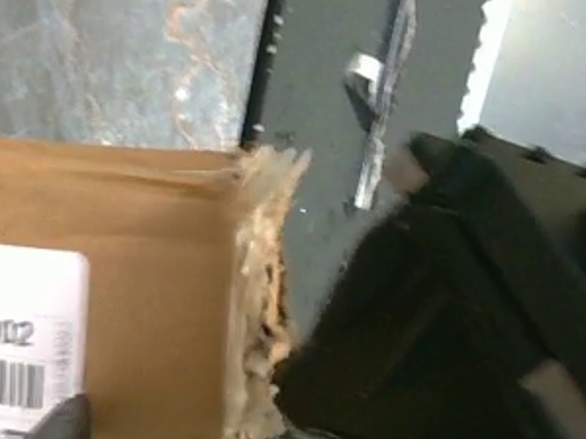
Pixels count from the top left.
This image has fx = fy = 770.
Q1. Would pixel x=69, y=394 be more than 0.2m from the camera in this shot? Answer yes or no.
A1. No

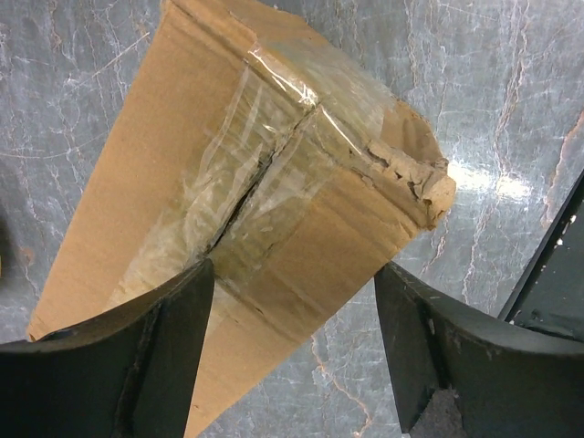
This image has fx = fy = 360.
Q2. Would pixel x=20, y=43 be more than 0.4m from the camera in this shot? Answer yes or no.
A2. No

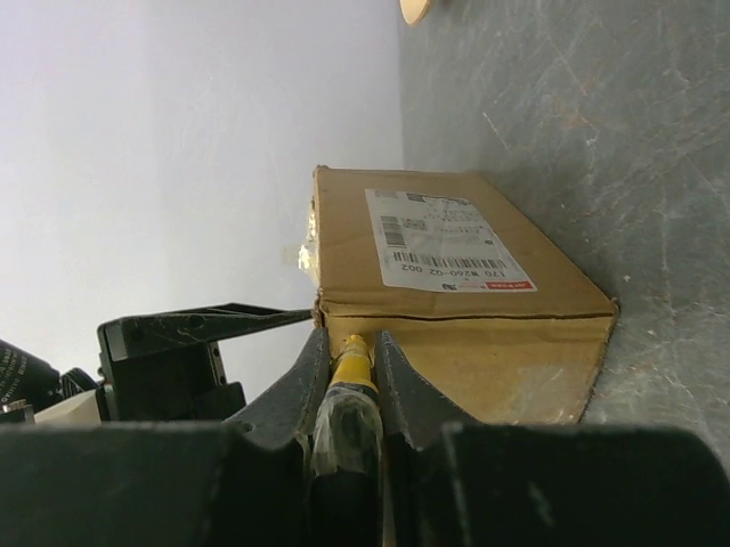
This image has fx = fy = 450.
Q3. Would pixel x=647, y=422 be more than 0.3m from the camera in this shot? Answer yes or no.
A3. No

